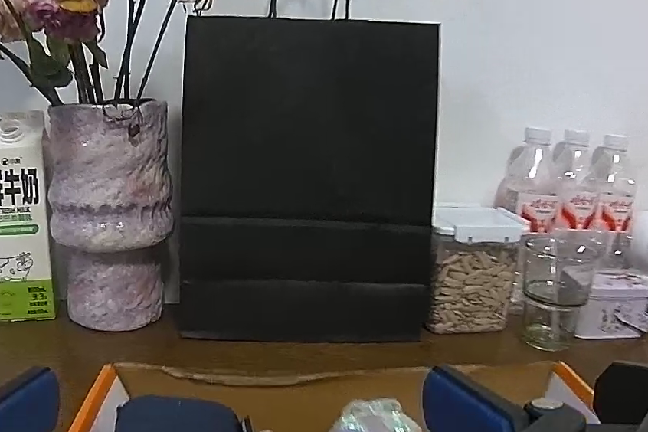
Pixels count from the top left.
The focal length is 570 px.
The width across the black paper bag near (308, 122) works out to 25.4 cm.
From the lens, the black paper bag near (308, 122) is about 55.9 cm away.
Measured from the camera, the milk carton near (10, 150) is 58.7 cm away.
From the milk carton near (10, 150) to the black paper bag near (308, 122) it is 32.1 cm.
